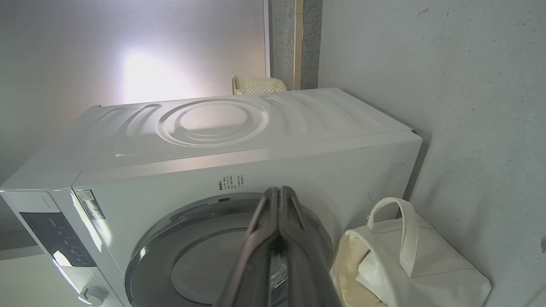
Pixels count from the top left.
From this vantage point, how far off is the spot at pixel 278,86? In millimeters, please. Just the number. 1172
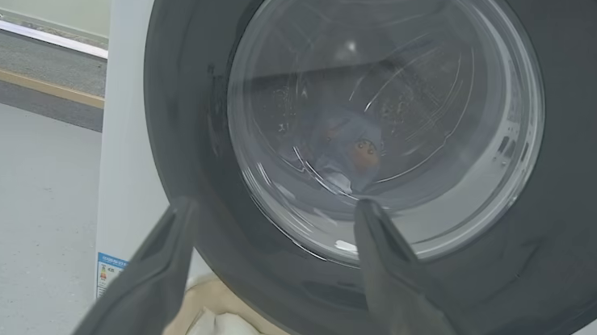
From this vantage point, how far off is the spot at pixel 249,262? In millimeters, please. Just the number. 478
